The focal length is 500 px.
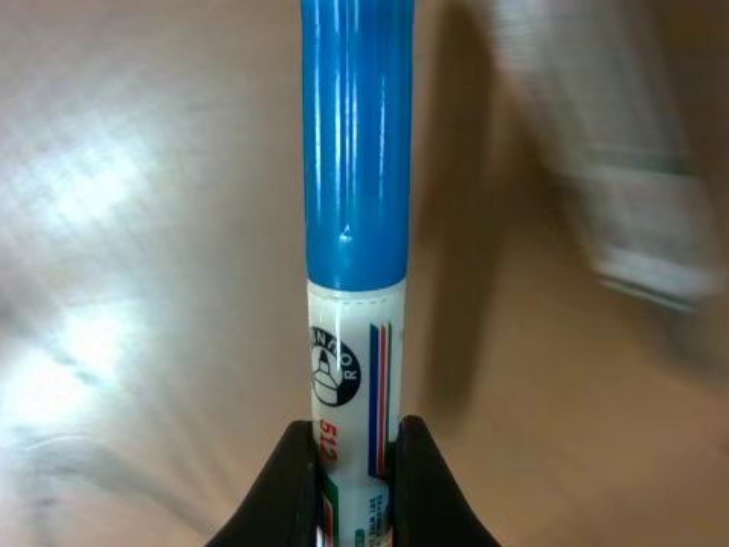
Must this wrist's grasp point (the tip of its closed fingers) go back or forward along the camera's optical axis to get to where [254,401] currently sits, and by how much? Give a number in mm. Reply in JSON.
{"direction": "forward", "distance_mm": 64}

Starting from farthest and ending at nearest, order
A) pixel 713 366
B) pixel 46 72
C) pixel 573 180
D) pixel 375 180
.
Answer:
pixel 713 366 > pixel 573 180 > pixel 46 72 > pixel 375 180

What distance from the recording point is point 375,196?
0.223 feet

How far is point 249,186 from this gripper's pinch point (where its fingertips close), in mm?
76

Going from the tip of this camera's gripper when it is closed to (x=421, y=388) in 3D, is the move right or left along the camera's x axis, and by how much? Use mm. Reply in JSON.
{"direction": "right", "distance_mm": 23}

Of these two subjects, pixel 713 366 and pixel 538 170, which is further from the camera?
pixel 713 366

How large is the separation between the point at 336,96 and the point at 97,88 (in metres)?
0.091

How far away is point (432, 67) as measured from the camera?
12.9 cm

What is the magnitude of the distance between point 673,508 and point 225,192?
0.655 feet

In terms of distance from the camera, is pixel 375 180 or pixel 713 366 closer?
pixel 375 180

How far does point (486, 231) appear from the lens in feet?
0.478

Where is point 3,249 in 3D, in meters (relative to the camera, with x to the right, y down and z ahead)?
(-0.103, -0.007, 0.135)

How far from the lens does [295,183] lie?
136mm

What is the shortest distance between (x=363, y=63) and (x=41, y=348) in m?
0.138

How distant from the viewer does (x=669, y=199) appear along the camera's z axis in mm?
147

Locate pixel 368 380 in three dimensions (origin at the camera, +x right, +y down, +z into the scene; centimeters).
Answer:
(0.0, 1.6, 7.4)

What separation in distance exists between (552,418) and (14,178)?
181 mm

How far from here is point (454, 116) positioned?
5.26 inches

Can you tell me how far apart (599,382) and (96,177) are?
0.168m

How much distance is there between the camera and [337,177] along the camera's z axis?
0.067 meters

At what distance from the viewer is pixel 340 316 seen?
0.072 meters

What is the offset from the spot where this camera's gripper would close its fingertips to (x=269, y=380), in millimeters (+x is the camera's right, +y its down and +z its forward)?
(-26, 0, 62)

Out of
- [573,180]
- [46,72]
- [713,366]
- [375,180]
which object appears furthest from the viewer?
[713,366]

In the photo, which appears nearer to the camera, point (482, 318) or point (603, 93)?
point (603, 93)

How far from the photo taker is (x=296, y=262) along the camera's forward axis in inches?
5.67

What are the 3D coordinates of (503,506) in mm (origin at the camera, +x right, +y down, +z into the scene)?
(51, 86, 183)

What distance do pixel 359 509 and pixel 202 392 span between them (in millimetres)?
93
